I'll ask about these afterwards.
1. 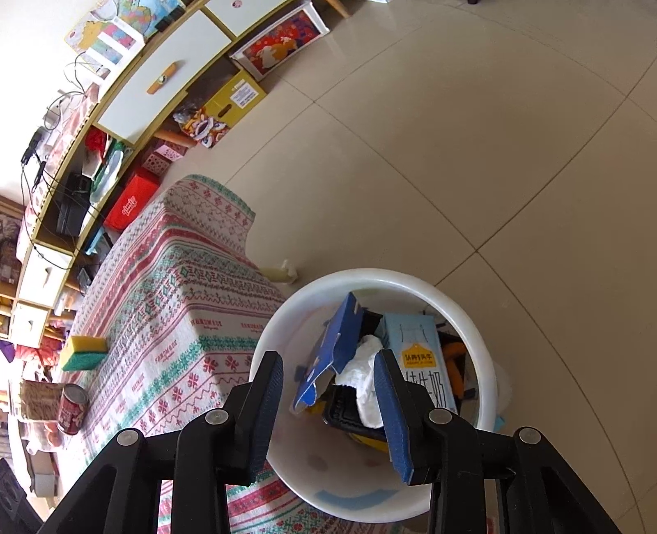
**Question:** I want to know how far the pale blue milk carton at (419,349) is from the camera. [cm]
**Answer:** ~23.2 cm.

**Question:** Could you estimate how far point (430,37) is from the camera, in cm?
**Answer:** ~64.5 cm.

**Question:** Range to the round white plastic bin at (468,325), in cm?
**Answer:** ~17.3 cm.

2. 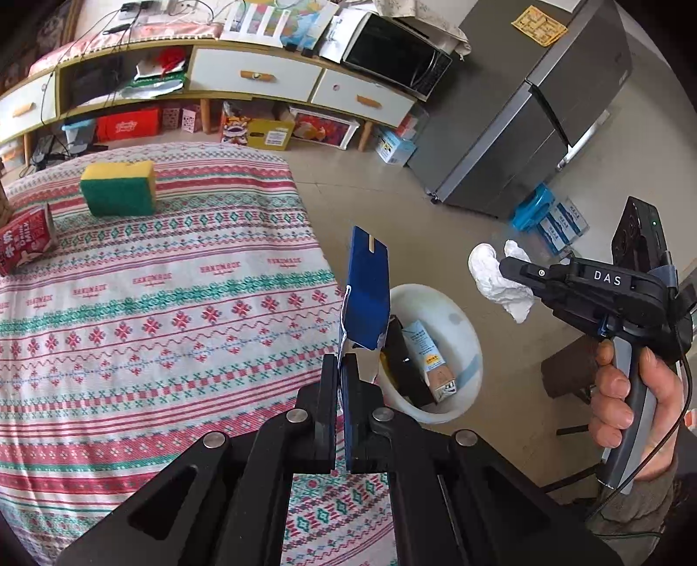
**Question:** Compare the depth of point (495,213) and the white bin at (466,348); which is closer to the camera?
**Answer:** The white bin at (466,348).

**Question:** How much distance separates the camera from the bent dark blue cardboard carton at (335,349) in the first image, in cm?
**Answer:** ~20.9 cm.

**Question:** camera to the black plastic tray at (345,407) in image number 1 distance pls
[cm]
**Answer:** ~23.5 cm.

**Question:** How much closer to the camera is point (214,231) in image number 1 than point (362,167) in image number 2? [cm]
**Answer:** 69.7 cm.

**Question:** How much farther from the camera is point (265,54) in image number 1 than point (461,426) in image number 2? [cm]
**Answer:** 19.0 cm.

